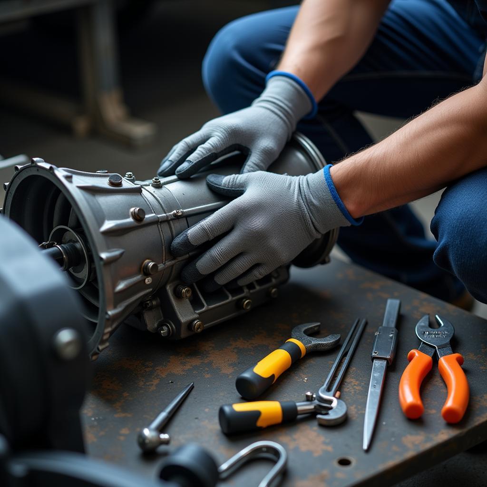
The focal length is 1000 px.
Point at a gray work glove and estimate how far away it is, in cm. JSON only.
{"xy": [258, 226], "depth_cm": 132.9}
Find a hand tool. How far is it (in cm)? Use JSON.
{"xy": [380, 366], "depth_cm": 127.4}
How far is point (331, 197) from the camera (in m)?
1.35
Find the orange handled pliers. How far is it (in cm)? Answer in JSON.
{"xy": [443, 366], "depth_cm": 125.6}
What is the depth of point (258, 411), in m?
1.16
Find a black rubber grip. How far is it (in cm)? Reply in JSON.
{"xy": [255, 415], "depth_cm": 115.9}
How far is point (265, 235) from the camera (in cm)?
133.7
